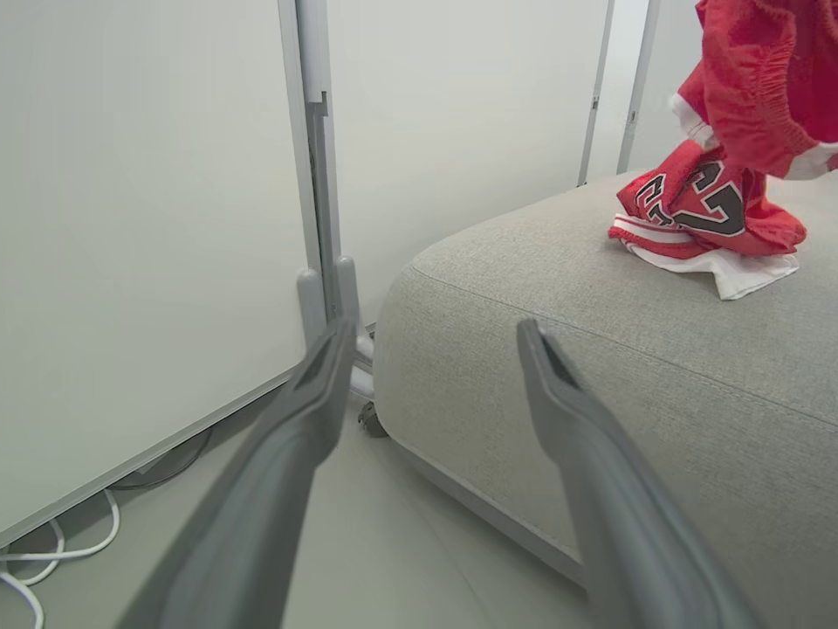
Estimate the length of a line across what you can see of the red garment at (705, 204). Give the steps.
Physical span ≈ 16.5 cm
Edge pixels: (627, 185), (804, 229)
Span in the image = sqrt((804 - 627)^2 + (229 - 185)^2) = 182 px
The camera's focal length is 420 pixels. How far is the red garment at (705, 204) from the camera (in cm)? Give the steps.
Distance from the camera = focal length * physical span / span in the image = 420 * 16.5 / 182 = 38.1 cm
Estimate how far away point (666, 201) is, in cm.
38.2
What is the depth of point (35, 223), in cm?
39.4
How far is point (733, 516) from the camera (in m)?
0.287
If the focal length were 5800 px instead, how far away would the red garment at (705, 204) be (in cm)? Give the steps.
Distance from the camera = focal length * physical span / span in the image = 5800 * 16.5 / 182 = 525.8 cm
